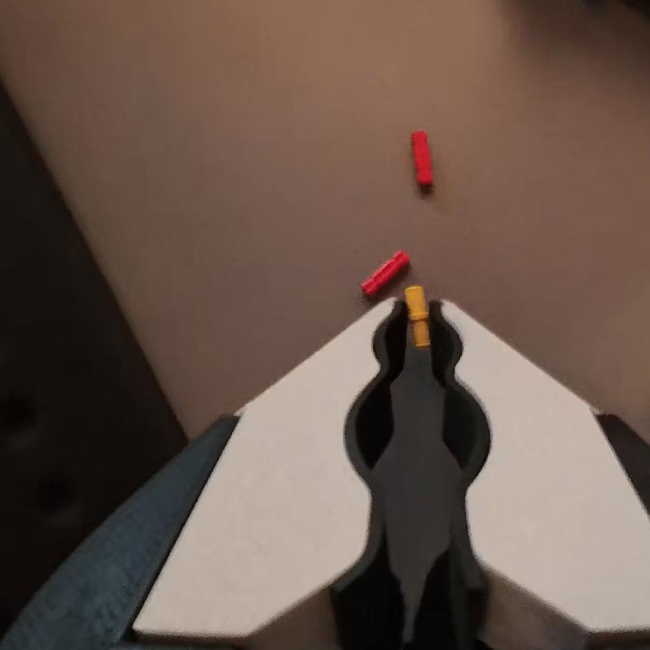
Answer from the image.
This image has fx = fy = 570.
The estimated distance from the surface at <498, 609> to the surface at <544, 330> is 4.0 in.
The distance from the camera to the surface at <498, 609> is 2.5 in.
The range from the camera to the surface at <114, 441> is 5.8 in.
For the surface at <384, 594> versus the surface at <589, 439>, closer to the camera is the surface at <589, 439>.
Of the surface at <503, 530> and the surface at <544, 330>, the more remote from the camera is the surface at <544, 330>.
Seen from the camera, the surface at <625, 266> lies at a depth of 6.0 in.
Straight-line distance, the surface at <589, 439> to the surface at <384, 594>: 3.4 in.
